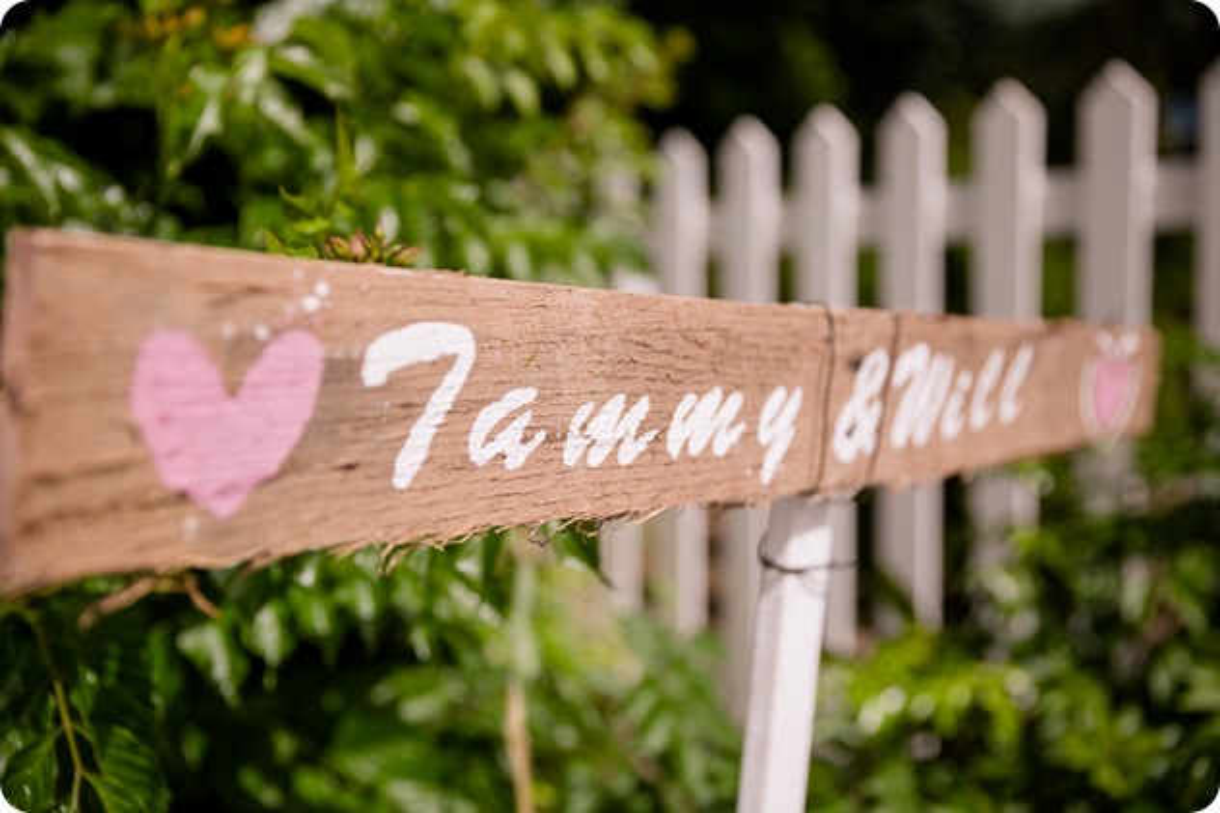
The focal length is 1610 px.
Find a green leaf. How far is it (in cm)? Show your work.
Location: (344, 157)
Opposite edges: (340, 112), (346, 194)
Size in pixels = √((346 - 340)² + (194 - 112)²) = 82 px
True size ≈ 4.0 cm
Depth = focal length · true size / size in pixels = 1610 · 4.0 / 82 = 78.5 cm
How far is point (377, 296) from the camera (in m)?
0.64
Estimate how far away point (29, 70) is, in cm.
97.9
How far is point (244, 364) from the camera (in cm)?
61.4
